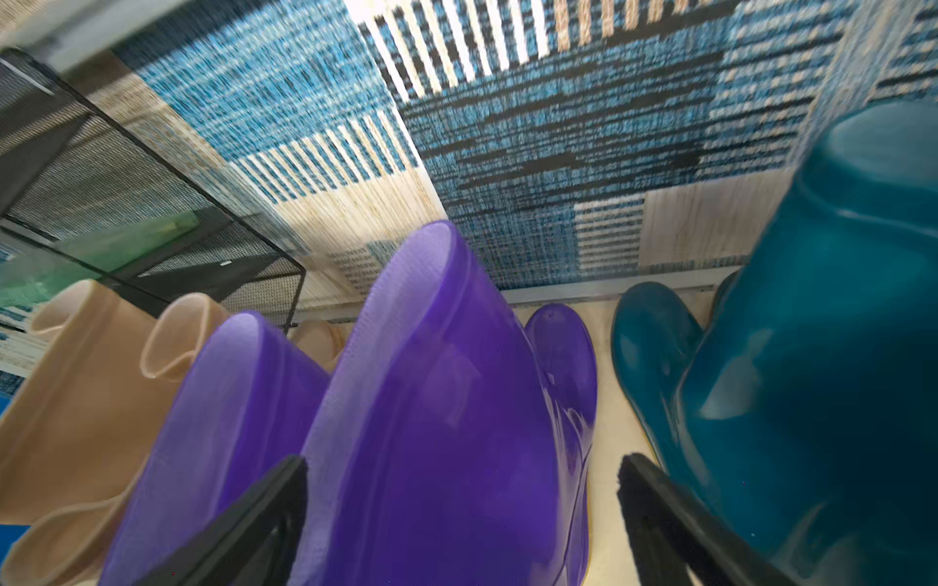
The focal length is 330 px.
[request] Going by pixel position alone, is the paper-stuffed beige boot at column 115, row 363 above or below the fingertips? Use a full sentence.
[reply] In the photo, the paper-stuffed beige boot at column 115, row 363 is above the fingertips.
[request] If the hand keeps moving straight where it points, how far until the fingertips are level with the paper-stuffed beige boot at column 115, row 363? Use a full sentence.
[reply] Along the tool axis, the paper-stuffed beige boot at column 115, row 363 sits beyond the tool tip by 12.8 centimetres.
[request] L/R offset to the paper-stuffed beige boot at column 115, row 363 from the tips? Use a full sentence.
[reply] Lining my fingers up with the paper-stuffed beige boot at column 115, row 363 takes a sideways move of 25.6 centimetres to the left.
